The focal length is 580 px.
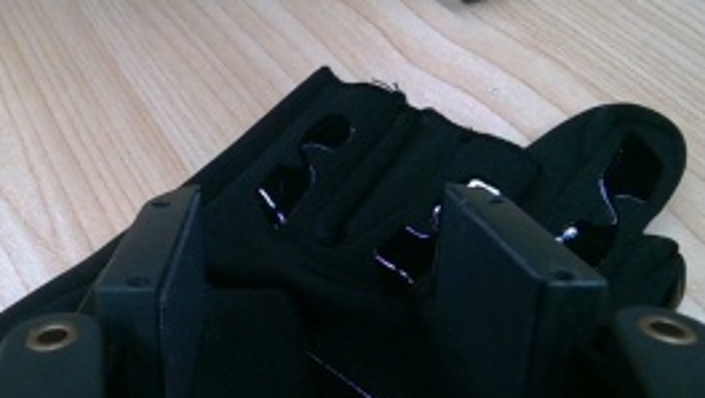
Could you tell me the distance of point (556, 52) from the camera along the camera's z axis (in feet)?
0.570

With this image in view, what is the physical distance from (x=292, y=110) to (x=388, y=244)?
0.041 m

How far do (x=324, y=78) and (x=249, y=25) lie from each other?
0.040 metres

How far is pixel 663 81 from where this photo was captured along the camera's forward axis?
0.172 meters

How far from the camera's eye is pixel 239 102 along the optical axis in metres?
0.156

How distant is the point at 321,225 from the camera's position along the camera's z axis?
0.124 metres

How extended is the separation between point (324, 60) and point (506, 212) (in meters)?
0.093

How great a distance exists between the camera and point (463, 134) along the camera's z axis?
0.139m

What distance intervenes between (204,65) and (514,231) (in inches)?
4.32

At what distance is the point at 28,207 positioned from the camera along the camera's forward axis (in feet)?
0.447

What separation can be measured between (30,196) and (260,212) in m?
0.062

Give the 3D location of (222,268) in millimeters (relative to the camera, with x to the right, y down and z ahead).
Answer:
(-27, 15, 120)

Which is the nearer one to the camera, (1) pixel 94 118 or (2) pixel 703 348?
(2) pixel 703 348

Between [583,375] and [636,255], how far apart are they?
4.7cm

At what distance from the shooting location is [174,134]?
0.491 feet

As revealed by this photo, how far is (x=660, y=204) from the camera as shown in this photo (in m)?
0.138

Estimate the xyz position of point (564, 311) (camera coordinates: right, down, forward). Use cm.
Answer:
(2.4, 1.3, 7.1)

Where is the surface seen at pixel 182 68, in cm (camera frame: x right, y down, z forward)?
(-4.8, -3.7, 16.0)

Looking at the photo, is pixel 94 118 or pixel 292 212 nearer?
pixel 292 212

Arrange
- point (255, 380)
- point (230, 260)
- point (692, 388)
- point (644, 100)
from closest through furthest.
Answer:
point (692, 388)
point (255, 380)
point (230, 260)
point (644, 100)

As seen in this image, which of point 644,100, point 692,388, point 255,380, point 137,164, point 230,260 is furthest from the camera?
point 644,100

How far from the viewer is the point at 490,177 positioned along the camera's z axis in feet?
0.414
